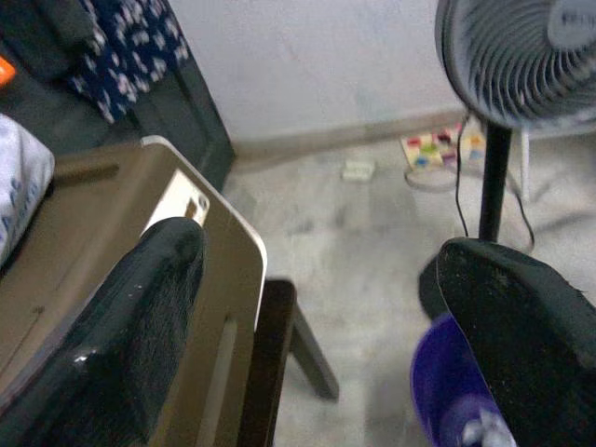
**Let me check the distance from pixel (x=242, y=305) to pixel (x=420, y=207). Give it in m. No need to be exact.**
Best guess: 0.86 m.

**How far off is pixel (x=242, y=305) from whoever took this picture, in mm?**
About 409 mm from the camera.

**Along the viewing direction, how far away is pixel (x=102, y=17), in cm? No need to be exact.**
Maybe 85 cm.

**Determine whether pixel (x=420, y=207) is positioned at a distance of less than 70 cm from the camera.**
No.

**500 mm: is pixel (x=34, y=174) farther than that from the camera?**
No.

